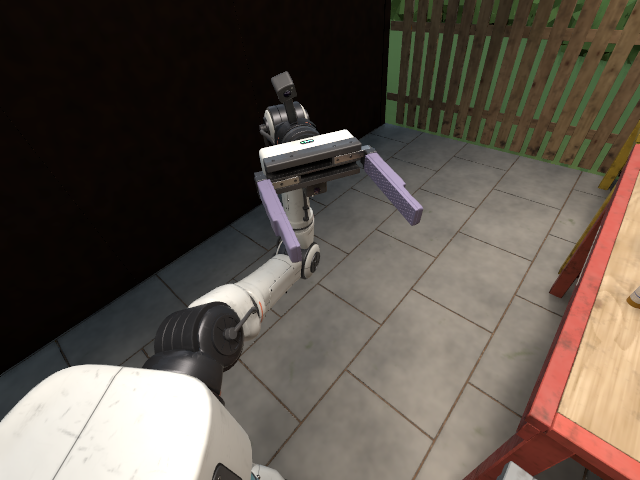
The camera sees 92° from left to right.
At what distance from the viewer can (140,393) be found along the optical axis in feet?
0.97

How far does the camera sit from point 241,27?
179.7 cm

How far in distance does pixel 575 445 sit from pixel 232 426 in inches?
22.45

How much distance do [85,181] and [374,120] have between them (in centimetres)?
258.4

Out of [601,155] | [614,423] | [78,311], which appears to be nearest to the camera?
[614,423]

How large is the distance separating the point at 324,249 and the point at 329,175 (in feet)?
5.38

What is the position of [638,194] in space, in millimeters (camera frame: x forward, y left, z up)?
(947, -971, 139)

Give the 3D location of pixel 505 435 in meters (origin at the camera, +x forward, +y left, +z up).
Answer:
(1.219, -0.729, -0.768)

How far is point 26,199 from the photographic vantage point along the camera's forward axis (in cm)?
139.8

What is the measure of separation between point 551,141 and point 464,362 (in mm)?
2026

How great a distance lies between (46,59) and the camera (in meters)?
1.26

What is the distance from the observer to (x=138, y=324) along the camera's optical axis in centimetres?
175.9

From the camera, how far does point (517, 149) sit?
8.633ft

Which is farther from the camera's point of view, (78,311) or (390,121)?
(390,121)

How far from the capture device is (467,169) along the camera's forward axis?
8.470ft

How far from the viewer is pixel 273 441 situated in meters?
1.28

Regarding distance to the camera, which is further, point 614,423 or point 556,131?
point 556,131

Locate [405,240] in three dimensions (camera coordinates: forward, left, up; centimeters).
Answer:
(204.8, -56.4, -0.3)

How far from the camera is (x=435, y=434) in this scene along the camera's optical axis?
1243 millimetres

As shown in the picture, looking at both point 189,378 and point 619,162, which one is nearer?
point 189,378

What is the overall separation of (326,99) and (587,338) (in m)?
2.41

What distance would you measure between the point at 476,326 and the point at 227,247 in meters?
1.60

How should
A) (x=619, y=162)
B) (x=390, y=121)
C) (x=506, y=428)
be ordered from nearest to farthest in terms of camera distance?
(x=506, y=428), (x=619, y=162), (x=390, y=121)
